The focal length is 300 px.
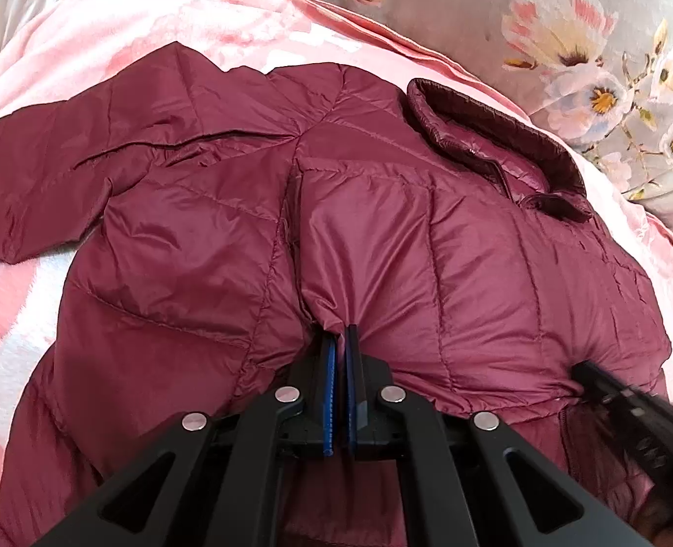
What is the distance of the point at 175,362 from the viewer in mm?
84

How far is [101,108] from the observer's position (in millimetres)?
137

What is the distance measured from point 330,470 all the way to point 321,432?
3.3cm

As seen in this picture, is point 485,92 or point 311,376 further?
point 485,92

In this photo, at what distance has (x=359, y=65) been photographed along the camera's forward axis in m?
0.305

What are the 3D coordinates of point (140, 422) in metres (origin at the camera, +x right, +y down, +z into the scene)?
(-0.059, 0.046, 0.069)

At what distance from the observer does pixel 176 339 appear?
0.293 feet

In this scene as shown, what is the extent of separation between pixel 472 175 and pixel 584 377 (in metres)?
0.181

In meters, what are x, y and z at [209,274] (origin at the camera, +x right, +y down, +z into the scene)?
(-0.048, 0.001, 0.107)

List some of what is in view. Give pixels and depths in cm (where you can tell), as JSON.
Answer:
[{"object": "maroon quilted puffer jacket", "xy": [222, 253], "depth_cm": 11.4}, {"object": "pink blanket", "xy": [93, 47]}]

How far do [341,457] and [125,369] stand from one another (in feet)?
0.252

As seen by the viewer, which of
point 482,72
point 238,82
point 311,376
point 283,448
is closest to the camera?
point 283,448

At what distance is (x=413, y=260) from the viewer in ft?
0.431

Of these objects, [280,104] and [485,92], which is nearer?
[280,104]

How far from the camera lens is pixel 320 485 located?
83mm

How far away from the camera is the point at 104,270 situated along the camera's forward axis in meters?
0.091

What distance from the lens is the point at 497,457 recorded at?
2.05 inches

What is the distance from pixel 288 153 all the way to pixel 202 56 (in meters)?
0.120
